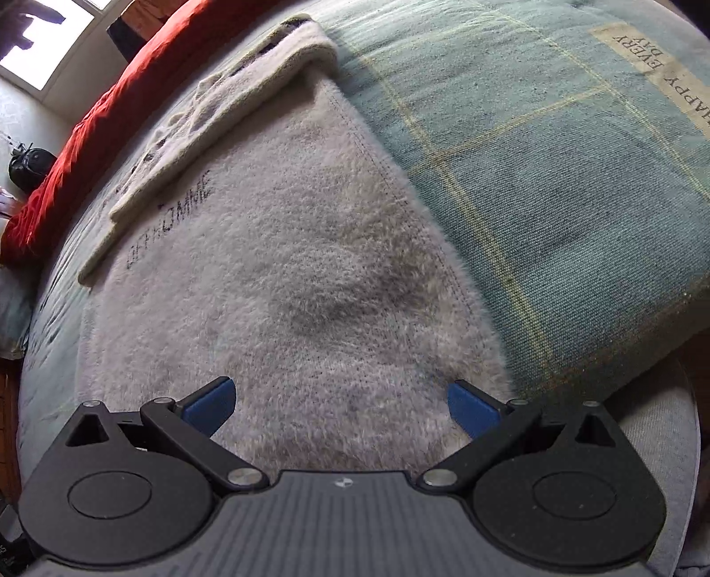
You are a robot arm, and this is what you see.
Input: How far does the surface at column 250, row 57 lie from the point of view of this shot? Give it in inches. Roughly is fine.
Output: Somewhere near 13 in.
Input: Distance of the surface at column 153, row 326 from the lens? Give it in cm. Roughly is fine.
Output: About 26 cm.
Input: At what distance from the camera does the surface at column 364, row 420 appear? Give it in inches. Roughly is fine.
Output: Approximately 6 in.
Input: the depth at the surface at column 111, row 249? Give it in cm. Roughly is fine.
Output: The camera is 37 cm from the surface at column 111, row 249.
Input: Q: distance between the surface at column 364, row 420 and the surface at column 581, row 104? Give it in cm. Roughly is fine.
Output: Close to 24 cm.
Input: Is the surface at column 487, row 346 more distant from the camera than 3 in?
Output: Yes
